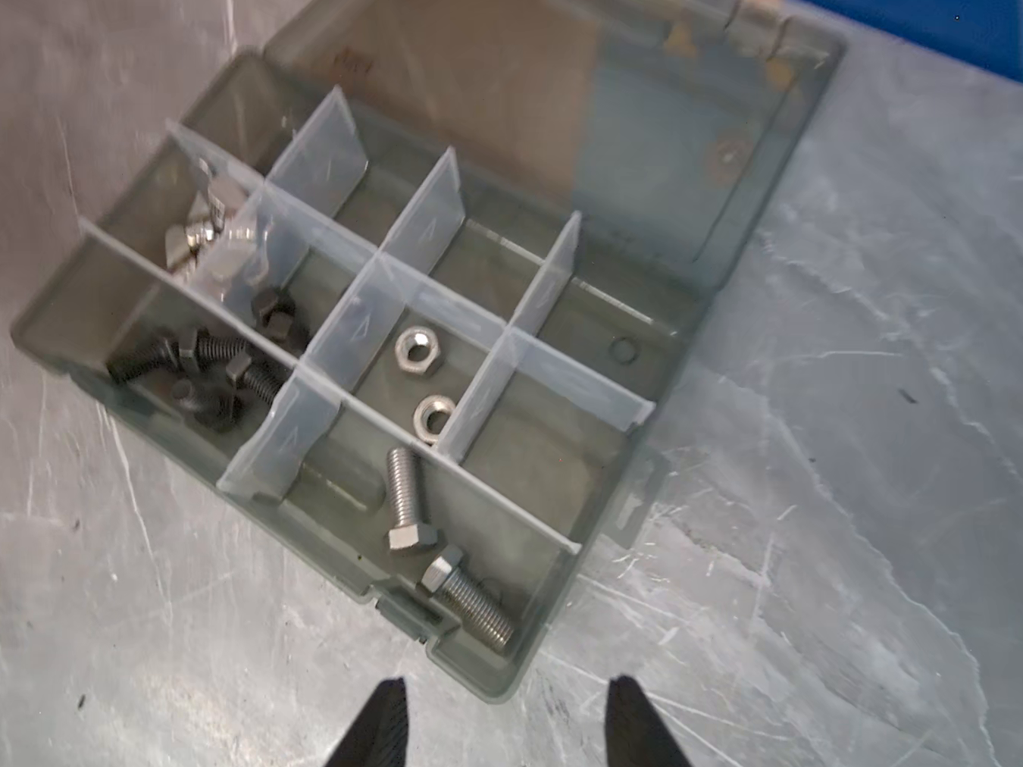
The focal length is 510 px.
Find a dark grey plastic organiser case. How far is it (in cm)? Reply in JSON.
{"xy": [505, 150], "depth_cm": 32.0}
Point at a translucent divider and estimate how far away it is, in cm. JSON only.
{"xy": [318, 172], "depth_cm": 28.5}
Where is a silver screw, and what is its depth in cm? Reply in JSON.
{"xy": [414, 535], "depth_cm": 24.1}
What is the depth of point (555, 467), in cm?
26.9
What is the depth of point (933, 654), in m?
0.238
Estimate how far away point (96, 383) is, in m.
0.247
